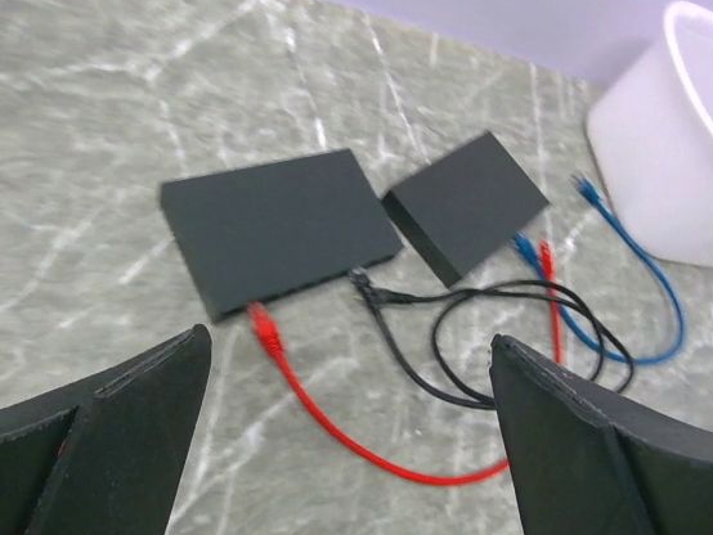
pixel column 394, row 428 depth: 358mm
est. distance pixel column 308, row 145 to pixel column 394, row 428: 247mm
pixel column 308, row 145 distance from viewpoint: 442mm
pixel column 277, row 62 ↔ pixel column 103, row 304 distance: 276mm
